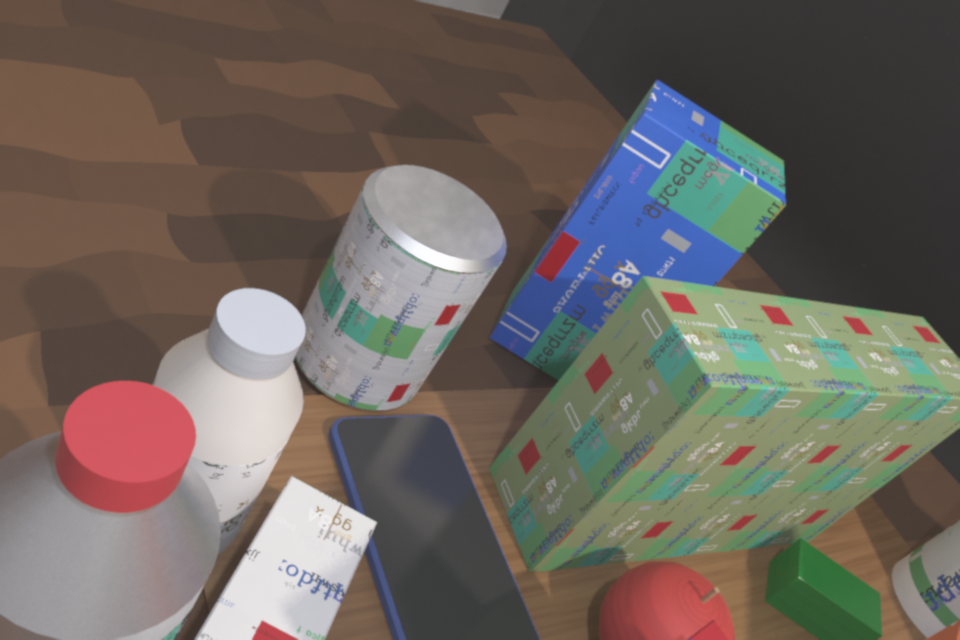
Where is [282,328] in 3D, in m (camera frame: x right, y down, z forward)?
(-0.067, 0.003, 0.281)

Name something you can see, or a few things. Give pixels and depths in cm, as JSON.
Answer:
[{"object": "box", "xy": [643, 223], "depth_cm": 45.3}, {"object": "block", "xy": [823, 595], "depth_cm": 45.6}]

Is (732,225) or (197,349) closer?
(197,349)

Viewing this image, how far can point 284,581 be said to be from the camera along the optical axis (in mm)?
294

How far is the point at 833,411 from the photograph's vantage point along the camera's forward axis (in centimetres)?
38.1

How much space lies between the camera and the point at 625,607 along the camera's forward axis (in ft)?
1.214

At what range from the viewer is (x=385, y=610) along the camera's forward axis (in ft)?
1.165

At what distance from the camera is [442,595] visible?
36.7cm

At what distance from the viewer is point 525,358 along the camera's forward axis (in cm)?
52.4

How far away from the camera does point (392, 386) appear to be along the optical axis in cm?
41.9

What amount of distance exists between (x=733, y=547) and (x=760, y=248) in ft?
1.601

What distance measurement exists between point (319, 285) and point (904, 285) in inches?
24.14

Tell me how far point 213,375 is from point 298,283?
0.686 feet

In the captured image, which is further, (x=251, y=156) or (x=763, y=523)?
(x=251, y=156)

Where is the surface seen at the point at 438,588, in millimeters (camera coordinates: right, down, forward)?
(-18, 119, 369)

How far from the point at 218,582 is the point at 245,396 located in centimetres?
9.9

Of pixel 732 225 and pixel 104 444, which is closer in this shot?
pixel 104 444

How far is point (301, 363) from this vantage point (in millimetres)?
426
